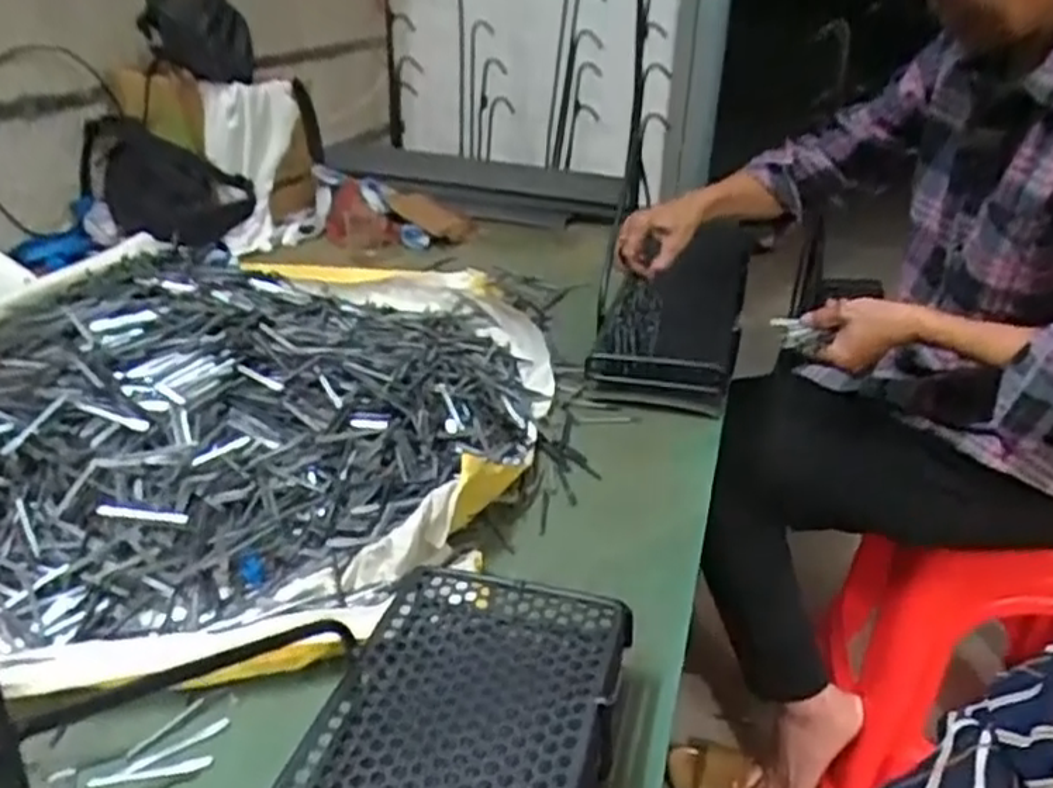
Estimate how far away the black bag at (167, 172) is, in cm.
137.6
